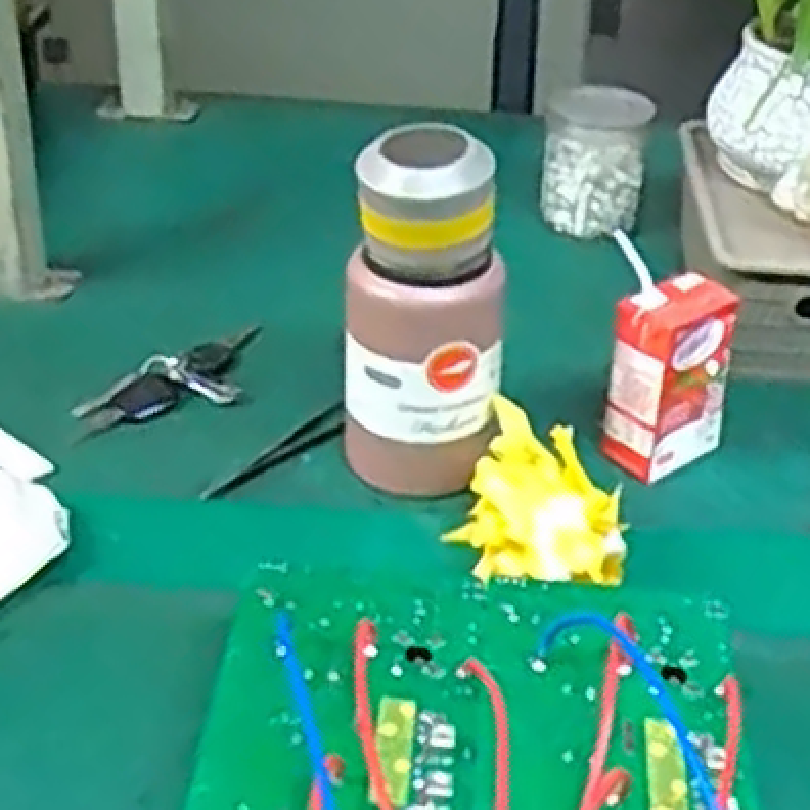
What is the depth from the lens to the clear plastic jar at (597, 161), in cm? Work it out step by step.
Opposite edges: (597, 84), (597, 239)
True span across the line of sight ≈ 12.3 cm
Span in pixels = 239 - 84 = 155 px
Focal length ≈ 1330 px
Depth = focal length · true span / span in pixels = 1330 · 12.3 / 155 = 105.5 cm
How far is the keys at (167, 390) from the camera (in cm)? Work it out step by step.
Opposite edges: (79, 439), (260, 329)
True span across the line of sight ≈ 13.4 cm
Span in pixels = √((260 - 79)² + (439 - 329)²) = 212 px
Depth = focal length · true span / span in pixels = 1330 · 13.4 / 212 = 84.1 cm
